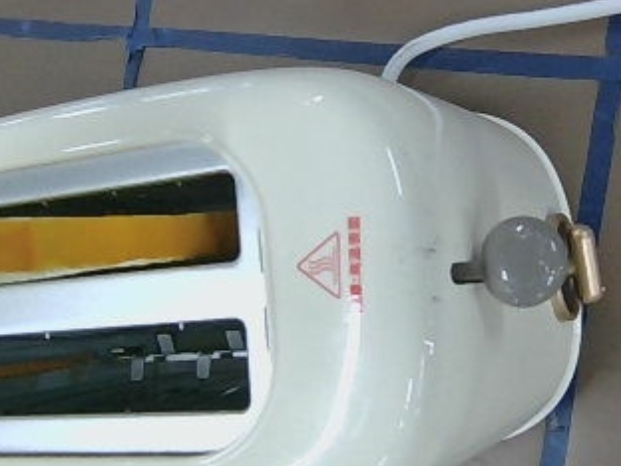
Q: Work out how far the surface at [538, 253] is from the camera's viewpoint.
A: 236 millimeters
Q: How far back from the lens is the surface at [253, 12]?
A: 445 millimeters
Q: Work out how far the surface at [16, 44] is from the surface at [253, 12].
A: 152 millimeters
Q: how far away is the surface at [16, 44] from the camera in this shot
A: 518 millimeters
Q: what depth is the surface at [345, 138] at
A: 241 millimeters
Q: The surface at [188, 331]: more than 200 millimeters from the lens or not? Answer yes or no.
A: Yes
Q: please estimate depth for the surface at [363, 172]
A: 237 millimeters
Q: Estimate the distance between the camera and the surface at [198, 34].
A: 460 millimeters
